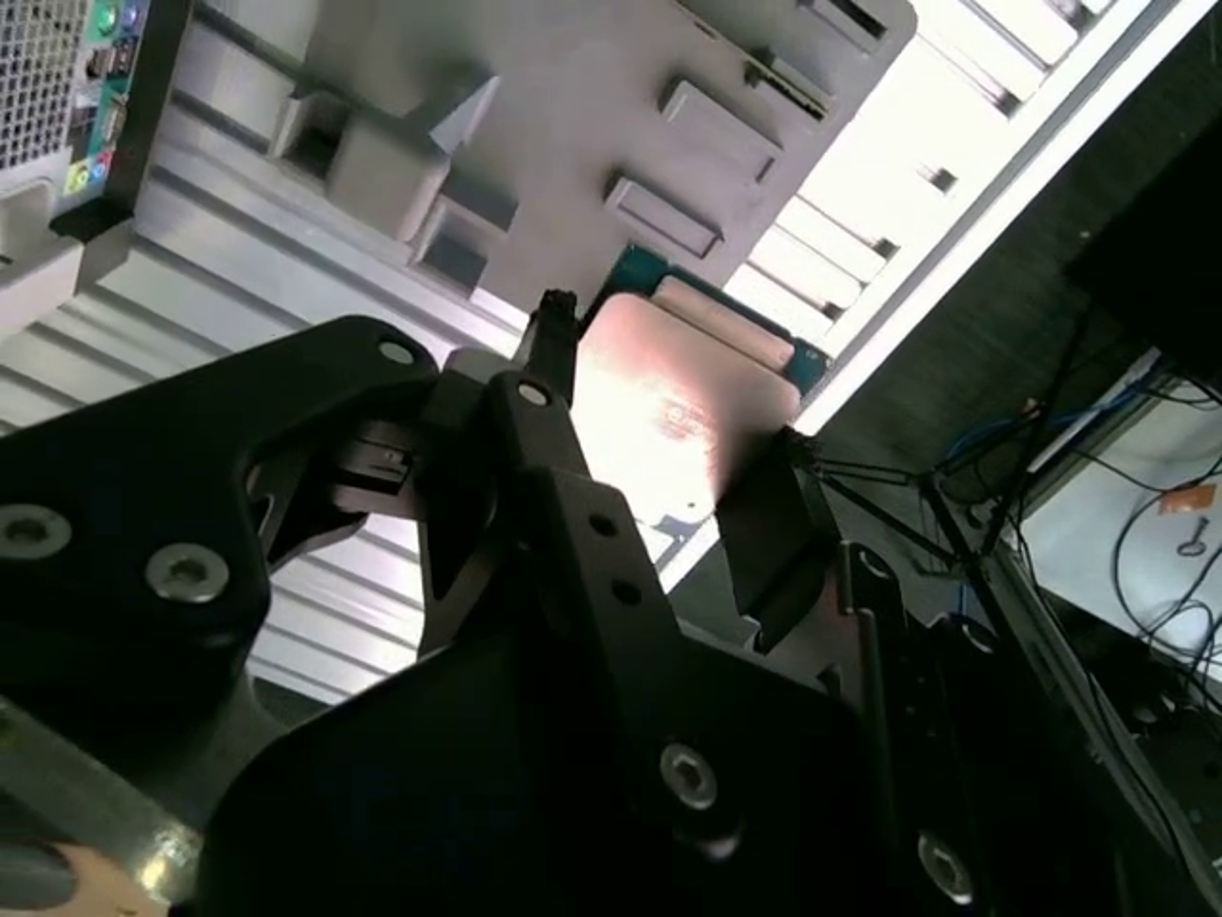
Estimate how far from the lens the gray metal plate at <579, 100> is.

0.335 metres

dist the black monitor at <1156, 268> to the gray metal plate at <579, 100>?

1.147 metres

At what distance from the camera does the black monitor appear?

1.117 metres

